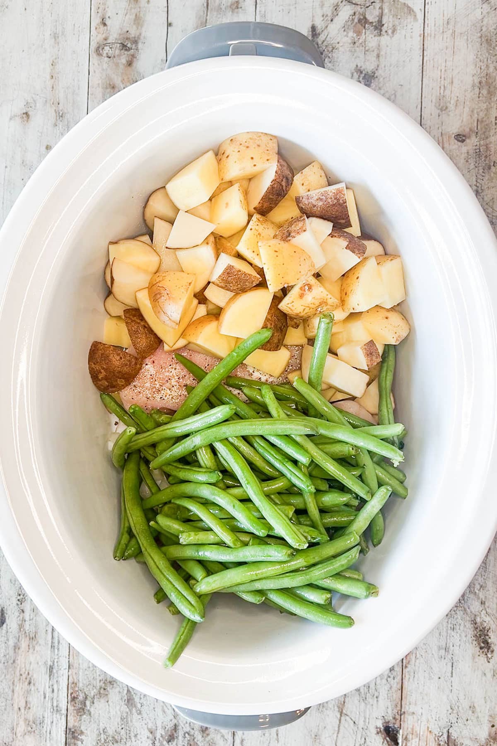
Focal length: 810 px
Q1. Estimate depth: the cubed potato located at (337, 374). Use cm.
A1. Somewhere near 44.1 cm.

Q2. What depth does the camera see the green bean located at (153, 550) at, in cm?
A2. Roughly 42.4 cm.

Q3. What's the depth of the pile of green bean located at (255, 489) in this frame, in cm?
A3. Around 40.9 cm.

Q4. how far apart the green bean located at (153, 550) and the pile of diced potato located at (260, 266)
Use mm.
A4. About 161 mm.

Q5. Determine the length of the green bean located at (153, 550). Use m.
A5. Best guess, 0.091 m.

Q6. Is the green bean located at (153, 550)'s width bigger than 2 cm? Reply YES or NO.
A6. NO

